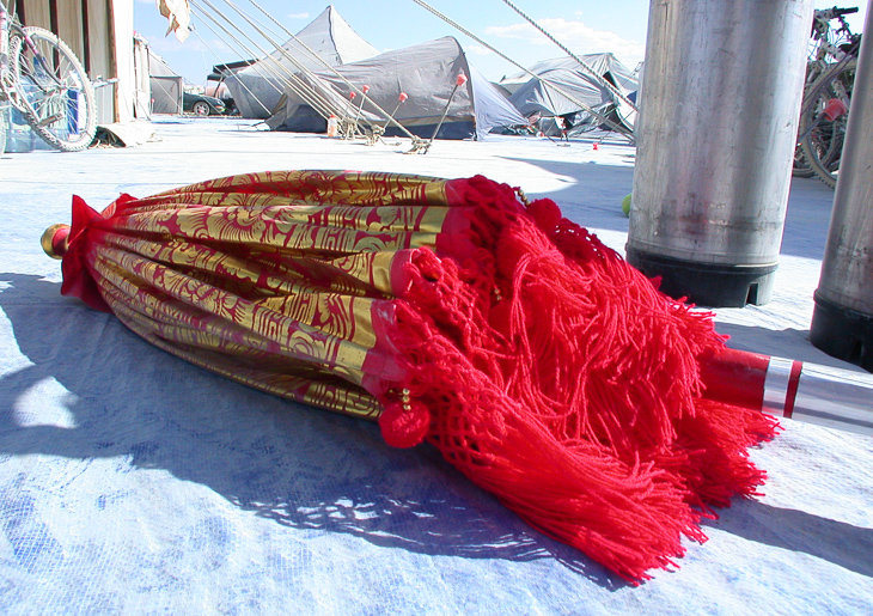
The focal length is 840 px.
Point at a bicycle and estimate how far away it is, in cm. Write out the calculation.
Pixel: (826, 95)
Endpoints: (817, 174), (838, 8)
Span in the image = sqrt((838 - 817)^2 + (174 - 8)^2) = 167 px
Physical span ≈ 94.1 cm
Depth = focal length * physical span / span in the image = 840 * 94.1 / 167 = 473.3 cm
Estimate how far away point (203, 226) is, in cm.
176.8
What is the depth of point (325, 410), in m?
1.653
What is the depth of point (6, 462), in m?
1.493
